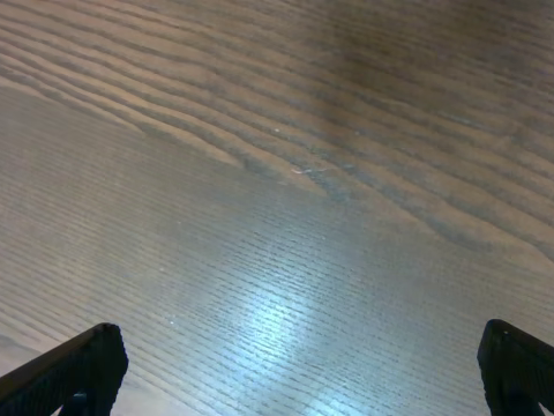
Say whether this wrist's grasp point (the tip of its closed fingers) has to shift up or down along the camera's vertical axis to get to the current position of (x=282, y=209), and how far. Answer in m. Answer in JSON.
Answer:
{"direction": "up", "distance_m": 0.033}

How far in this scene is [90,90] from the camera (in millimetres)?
271

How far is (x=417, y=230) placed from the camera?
0.761ft

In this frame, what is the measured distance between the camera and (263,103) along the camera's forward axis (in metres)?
0.246

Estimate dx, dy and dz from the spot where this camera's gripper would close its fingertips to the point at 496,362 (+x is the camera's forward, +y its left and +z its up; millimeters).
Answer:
(-10, -49, -2)

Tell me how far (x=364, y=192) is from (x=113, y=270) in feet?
0.620

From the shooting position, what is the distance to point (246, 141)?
0.821 ft

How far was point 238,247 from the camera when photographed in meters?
0.258

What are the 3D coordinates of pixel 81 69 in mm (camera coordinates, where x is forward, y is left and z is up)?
(271, 139, 98)

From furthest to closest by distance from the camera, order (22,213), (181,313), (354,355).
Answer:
(22,213), (181,313), (354,355)

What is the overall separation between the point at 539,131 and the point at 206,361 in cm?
26.4

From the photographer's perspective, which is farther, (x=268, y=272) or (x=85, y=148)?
(x=85, y=148)

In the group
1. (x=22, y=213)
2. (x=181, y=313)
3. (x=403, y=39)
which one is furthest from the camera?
(x=22, y=213)

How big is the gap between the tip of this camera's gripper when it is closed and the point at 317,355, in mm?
172

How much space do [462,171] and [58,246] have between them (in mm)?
290

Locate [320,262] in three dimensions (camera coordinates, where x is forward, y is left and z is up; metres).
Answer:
(0.247, -0.029, -0.036)

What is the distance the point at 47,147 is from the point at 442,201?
280mm

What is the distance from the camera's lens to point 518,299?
0.223 metres

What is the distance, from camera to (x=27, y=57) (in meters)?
0.280

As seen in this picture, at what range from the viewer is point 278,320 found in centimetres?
25.6

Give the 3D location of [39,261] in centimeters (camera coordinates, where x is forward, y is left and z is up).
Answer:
(29.2, 18.1, -4.1)

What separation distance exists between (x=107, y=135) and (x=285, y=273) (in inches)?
6.27

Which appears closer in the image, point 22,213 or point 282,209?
point 282,209

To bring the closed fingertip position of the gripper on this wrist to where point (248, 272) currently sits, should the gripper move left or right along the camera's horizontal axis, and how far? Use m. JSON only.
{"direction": "left", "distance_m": 0.022}

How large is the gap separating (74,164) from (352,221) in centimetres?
20.4

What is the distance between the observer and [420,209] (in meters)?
0.231

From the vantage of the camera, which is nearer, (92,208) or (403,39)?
(403,39)
